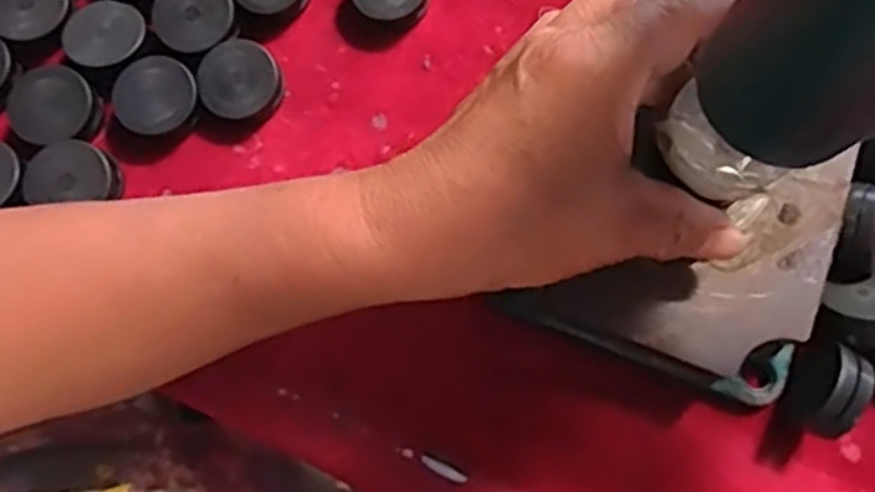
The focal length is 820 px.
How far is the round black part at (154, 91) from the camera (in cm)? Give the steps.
Endpoints: (110, 96), (197, 96)
True size: about 3.6 cm
Apparent size = 197 - 110 = 87 px
Depth = focal length * true size / apparent size = 820 * 3.6 / 87 = 33.9 cm
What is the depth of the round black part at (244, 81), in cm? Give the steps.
Endpoints: (196, 80), (283, 80)
True size: about 3.7 cm
Apparent size = 283 - 196 = 87 px
Depth = focal length * true size / apparent size = 820 * 3.7 / 87 = 34.9 cm
